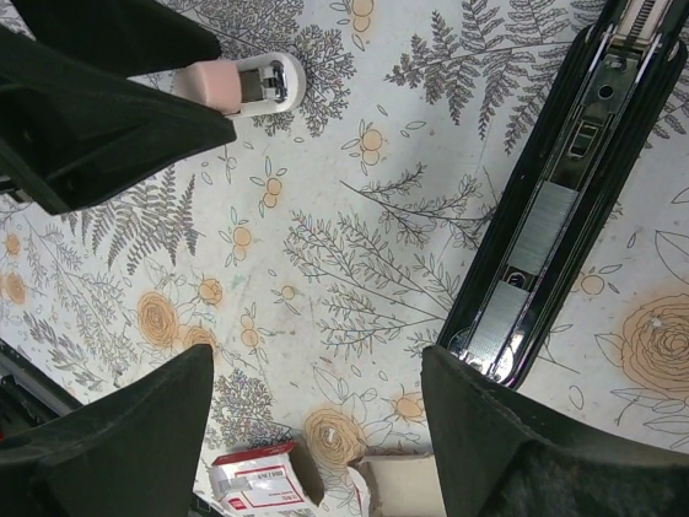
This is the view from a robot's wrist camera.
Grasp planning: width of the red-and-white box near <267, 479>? A grasp on the red-and-white box near <267, 479> requires a jaw opening of about 4.0 centimeters.
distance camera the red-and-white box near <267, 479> Along the camera's viewing axis, the red-and-white box near <267, 479> is 28.2 centimeters out.
